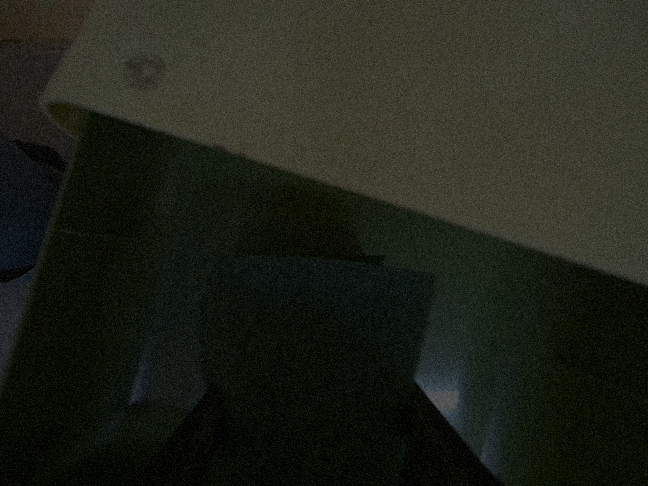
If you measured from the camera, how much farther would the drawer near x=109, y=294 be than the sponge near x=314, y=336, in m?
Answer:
My estimate is 0.029 m.
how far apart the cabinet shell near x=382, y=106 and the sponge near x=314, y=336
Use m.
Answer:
Straight line: 0.058 m.
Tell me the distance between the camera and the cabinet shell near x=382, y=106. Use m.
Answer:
Somewhere near 0.065 m.
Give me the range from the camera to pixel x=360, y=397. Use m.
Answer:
Maybe 0.075 m.
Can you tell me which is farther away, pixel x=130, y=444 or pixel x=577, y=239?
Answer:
It would be pixel x=130, y=444.
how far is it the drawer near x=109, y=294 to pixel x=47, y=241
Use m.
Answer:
0.034 m or so.
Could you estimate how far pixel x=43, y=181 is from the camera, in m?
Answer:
Roughly 0.234 m.
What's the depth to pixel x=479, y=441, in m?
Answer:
Its depth is about 0.127 m.
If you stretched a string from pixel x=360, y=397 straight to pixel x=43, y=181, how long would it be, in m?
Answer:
I get 0.324 m.
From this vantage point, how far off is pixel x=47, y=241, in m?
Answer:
About 0.076 m from the camera.
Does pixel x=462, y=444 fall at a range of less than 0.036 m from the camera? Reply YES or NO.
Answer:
NO
